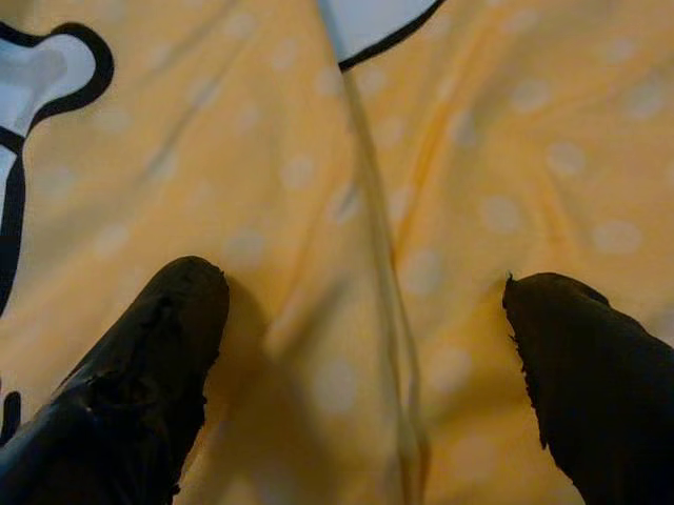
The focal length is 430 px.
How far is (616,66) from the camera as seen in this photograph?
122 millimetres

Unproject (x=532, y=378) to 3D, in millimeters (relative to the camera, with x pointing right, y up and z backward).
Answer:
(40, -27, -87)

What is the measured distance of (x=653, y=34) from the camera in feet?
0.403

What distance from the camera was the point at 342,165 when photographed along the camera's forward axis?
115mm

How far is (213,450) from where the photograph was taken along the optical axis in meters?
0.097

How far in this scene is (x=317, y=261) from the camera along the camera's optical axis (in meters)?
0.106

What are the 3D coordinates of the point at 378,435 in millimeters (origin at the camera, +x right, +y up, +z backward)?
(9, -41, -93)

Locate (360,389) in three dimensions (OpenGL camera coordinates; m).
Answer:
(0.006, -0.032, -0.096)

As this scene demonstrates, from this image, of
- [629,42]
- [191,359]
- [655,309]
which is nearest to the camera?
[191,359]

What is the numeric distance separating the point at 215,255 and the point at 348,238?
0.115 feet

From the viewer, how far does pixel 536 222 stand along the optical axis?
111 millimetres

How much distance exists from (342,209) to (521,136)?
0.182 ft

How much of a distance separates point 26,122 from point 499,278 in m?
0.147

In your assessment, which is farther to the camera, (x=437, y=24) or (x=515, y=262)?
(x=437, y=24)

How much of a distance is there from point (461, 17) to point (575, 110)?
0.049m

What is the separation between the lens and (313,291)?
0.340 ft

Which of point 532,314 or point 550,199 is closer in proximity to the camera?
point 532,314

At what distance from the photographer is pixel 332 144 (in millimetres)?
119

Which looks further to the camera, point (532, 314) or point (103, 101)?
point (103, 101)

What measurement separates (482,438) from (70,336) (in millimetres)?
102

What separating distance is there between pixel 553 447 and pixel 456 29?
0.399 ft

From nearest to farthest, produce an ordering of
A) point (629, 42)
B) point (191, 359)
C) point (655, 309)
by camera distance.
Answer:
1. point (191, 359)
2. point (655, 309)
3. point (629, 42)

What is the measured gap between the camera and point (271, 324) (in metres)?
0.103
